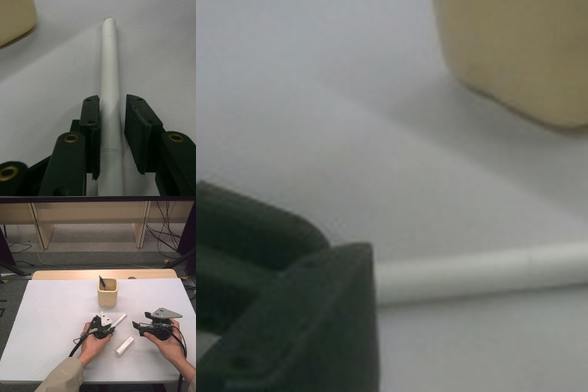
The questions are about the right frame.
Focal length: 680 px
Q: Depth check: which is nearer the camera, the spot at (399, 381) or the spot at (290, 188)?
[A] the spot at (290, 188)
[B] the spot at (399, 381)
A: B
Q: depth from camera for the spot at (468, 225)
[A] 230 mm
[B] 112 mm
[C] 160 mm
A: A
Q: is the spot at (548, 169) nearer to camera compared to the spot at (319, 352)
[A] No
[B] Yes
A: A
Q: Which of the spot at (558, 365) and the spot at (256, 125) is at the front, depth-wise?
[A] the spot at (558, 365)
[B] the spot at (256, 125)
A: A
